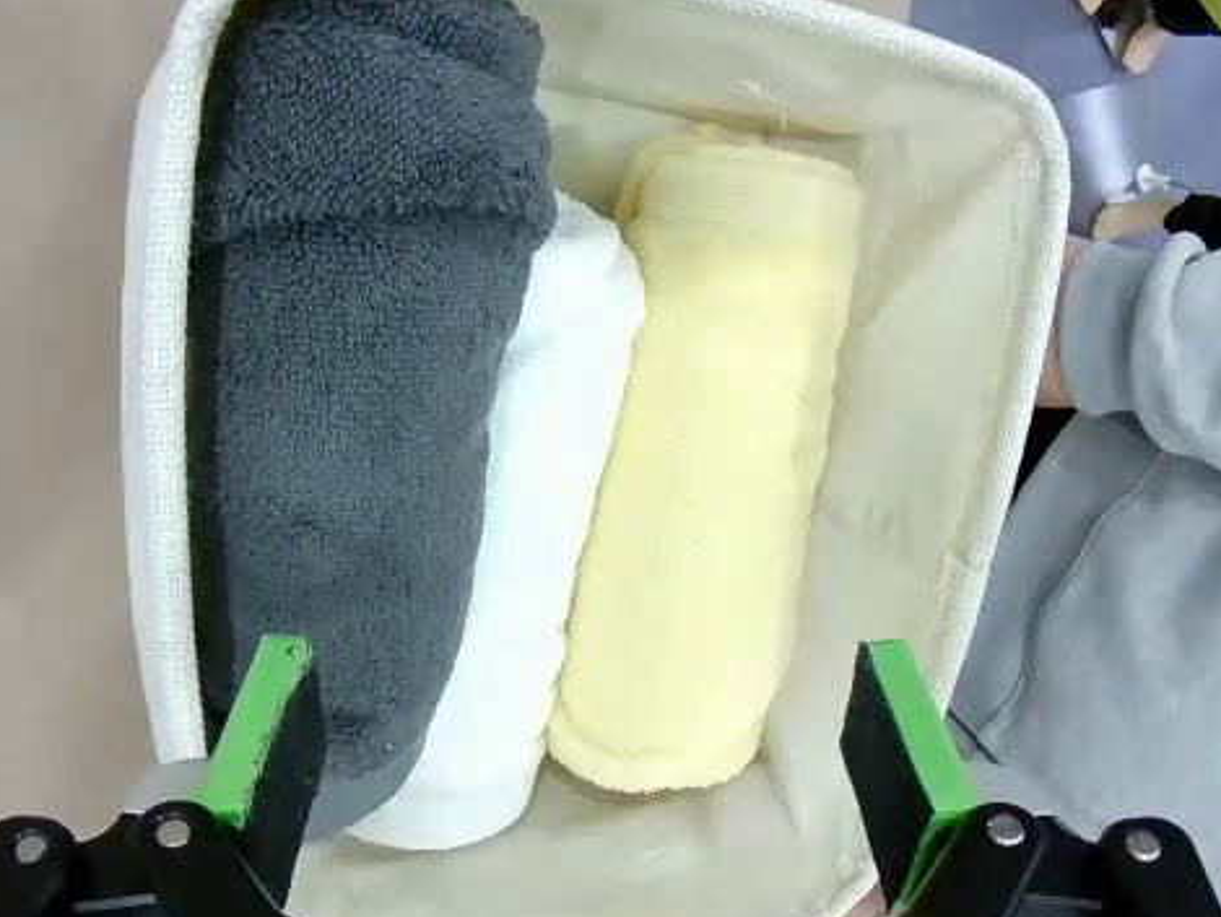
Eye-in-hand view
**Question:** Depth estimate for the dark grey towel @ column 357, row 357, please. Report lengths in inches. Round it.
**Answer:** That's 7 in.

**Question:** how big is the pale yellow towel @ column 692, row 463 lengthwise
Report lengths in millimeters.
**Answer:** Around 203 mm, longest side.

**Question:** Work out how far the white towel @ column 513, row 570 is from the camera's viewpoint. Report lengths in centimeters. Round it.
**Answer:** Maybe 26 cm.

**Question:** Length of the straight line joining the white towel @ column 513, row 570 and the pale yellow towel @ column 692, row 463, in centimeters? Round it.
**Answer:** 6 cm

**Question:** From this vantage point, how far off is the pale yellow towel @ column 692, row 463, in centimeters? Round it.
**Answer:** It's roughly 27 cm from the lens.

